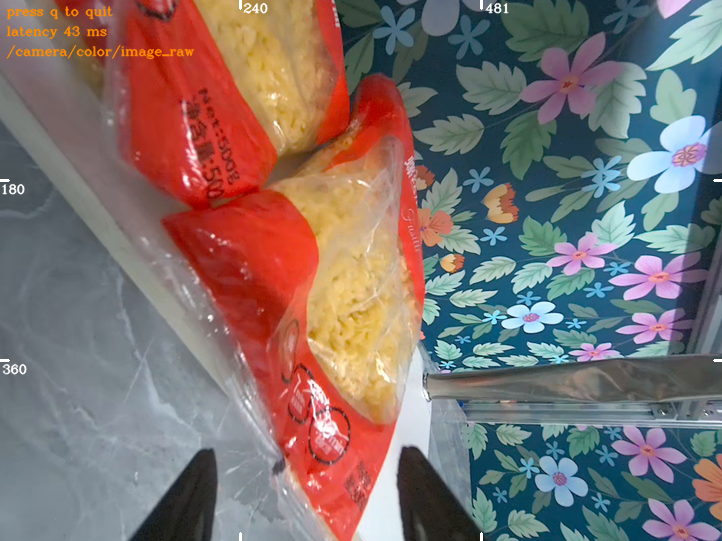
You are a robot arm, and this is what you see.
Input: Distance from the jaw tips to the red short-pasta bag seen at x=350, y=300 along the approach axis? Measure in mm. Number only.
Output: 86
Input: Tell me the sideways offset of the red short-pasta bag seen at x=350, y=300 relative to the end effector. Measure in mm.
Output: right: 21
